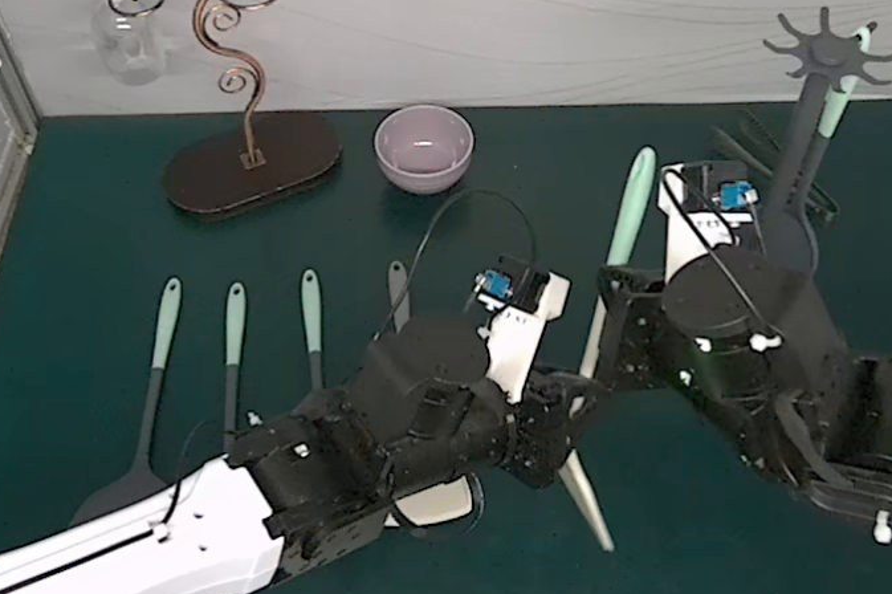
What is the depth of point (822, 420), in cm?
47.3
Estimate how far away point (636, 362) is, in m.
0.592
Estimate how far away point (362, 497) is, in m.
0.559
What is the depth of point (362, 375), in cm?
56.0
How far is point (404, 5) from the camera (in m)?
1.160
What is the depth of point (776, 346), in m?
0.460
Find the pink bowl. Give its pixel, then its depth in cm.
(424, 150), 114.3 cm
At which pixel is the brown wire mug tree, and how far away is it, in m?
(269, 163), 1.159 m
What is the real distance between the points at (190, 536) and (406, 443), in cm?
12.9
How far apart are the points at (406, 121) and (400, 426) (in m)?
0.621
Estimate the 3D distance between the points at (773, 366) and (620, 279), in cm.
17.5
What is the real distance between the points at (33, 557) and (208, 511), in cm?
9.1
